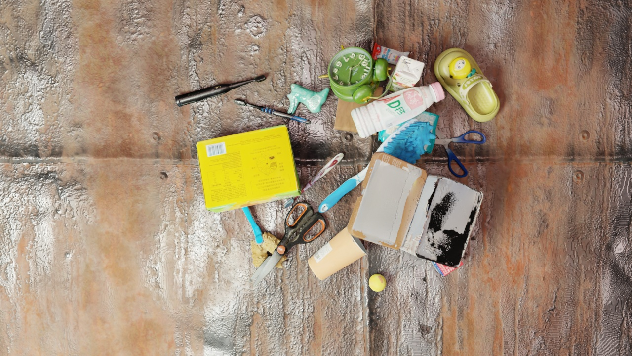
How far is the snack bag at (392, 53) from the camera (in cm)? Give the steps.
Edges: (373, 46), (408, 56)
Physical span across the line of sight ≈ 8.4 cm
Apparent span = √((408 - 373)² + (56 - 46)²) = 36 px
Focal length ≈ 450 px
Depth = focal length · physical span / apparent span = 450 · 8.4 / 36 = 105.0 cm
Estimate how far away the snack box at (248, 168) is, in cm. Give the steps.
Edges: (201, 178), (294, 159)
Physical span across the line of sight ≈ 21.5 cm
Apparent span = √((294 - 201)² + (178 - 159)²) = 95 px
Depth = focal length · physical span / apparent span = 450 · 21.5 / 95 = 101.8 cm
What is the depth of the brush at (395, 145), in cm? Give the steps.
Edges: (318, 207), (436, 124)
Physical span across the line of sight ≈ 31.8 cm
Apparent span = √((436 - 318)² + (207 - 124)²) = 144 px
Depth = focal length · physical span / apparent span = 450 · 31.8 / 144 = 99.4 cm
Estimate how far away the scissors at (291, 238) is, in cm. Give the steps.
Edges: (250, 280), (318, 212)
Physical span across the line of sight ≈ 21.9 cm
Apparent span = √((318 - 250)² + (280 - 212)²) = 96 px
Depth = focal length · physical span / apparent span = 450 · 21.9 / 96 = 102.7 cm
